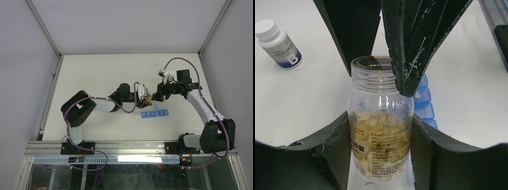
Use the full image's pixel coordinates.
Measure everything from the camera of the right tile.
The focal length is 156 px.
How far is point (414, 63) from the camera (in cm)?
8.4
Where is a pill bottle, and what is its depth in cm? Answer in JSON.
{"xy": [379, 99], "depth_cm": 9.7}
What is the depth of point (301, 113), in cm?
27.2
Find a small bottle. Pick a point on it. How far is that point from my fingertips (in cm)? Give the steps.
Where the fingertips would meet: pixel (381, 115), depth: about 14.9 cm
Small bottle: pixel (278, 44), depth: about 27.8 cm
Forward = object depth - fingertip depth = 27.8 - 14.9 = 12.9 cm
Right of the fingertips: about -18.6 cm
Down from the fingertips: about -11.2 cm
Total distance = sqrt(forward^2 + right^2 + down^2) = sqrt(12.9^2 + (-18.6)^2 + (-11.2)^2) = 25.3 cm
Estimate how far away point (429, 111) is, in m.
0.24
